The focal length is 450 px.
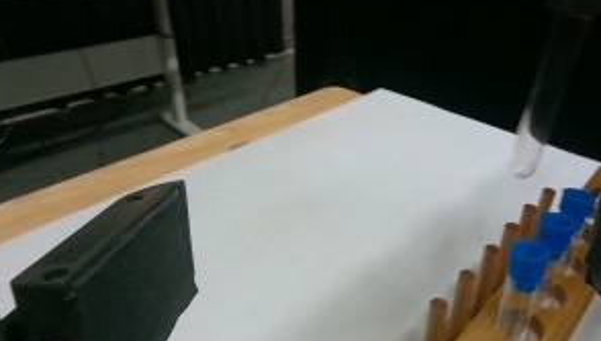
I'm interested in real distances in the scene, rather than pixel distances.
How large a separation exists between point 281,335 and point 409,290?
103 millimetres

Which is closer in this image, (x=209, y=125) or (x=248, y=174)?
(x=248, y=174)

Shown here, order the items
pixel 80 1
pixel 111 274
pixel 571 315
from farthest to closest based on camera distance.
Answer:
pixel 80 1, pixel 571 315, pixel 111 274

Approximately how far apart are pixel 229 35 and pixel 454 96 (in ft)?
5.613

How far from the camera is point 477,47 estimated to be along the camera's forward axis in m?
1.025

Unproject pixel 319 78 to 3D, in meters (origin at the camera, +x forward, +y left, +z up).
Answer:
(1.608, -0.074, 0.329)

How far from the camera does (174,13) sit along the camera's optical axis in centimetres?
227.8

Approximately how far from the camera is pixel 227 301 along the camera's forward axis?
32.9 centimetres

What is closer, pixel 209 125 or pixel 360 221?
pixel 360 221

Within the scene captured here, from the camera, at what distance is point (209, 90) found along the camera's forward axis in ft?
7.902

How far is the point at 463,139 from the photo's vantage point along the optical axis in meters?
0.546

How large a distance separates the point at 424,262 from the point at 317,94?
0.417 metres

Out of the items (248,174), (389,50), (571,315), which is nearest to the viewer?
(571,315)

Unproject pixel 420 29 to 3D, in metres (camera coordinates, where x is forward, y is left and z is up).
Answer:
(1.152, -0.316, 0.370)

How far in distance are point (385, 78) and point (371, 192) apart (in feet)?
3.107

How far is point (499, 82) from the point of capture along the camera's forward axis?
3.285ft

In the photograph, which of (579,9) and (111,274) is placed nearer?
(111,274)

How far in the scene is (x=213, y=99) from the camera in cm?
232.0

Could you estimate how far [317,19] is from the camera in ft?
4.933

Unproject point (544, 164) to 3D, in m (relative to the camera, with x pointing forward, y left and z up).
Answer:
(0.489, -0.285, 0.008)

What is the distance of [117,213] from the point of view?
83 mm

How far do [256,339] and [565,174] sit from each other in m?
0.385

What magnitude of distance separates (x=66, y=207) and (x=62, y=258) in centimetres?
44.5
